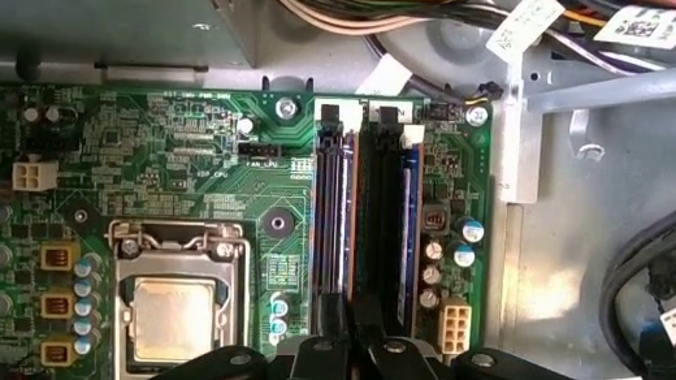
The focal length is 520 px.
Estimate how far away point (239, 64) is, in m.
0.188
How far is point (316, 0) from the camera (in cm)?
18.5
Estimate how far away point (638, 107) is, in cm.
21.3
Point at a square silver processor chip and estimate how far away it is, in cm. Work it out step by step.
Pixel: (173, 309)
Edge pixels: (133, 320), (213, 320)
Size in pixels = 213 − 133 = 80 px
Real size ≈ 3.0 cm
Distance from the camera = focal length × real size ÷ size in pixels = 520 × 3.0 ÷ 80 = 19.5 cm
